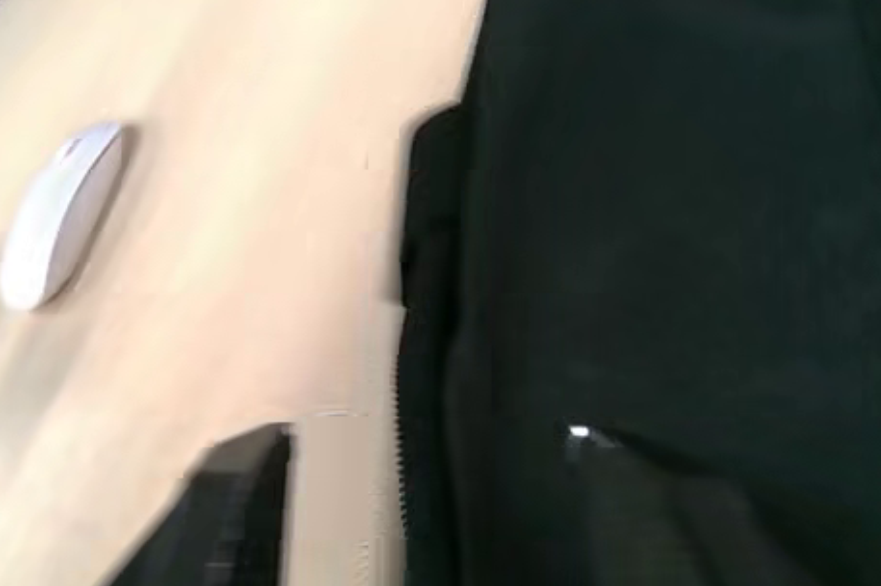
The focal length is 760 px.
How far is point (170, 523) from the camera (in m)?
0.074
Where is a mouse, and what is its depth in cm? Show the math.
Pixel: (62, 216)
Opposite edges: (14, 310), (102, 123)
Size in the image = sqrt((102 - 14)^2 + (310 - 123)^2) = 207 px
Actual size: about 10.3 cm
Distance from the camera = focal length * actual size / size in the image = 760 * 10.3 / 207 = 37.8 cm
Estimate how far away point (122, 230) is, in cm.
33.2
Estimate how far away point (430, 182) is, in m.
0.196
